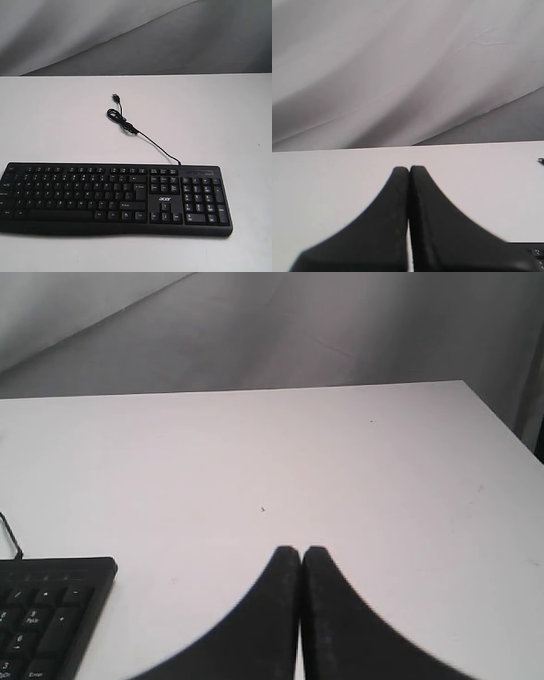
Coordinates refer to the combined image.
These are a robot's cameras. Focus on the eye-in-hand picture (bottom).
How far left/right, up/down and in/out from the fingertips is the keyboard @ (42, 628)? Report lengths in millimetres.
left: 166, down: 126, forward: 150

